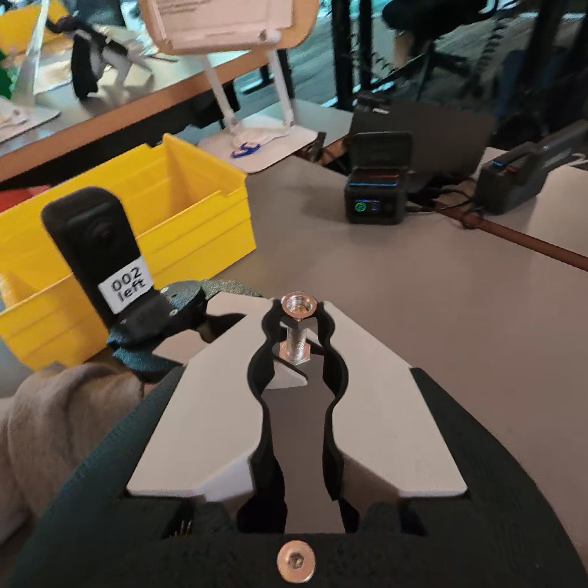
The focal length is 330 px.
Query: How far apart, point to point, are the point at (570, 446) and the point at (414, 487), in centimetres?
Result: 26 cm
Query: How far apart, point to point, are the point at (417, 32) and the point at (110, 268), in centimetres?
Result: 253 cm
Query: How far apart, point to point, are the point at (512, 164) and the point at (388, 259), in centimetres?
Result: 17 cm
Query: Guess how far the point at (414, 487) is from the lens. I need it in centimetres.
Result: 6 cm
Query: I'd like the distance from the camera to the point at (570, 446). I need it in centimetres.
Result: 23 cm
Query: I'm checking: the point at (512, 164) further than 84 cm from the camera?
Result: nope
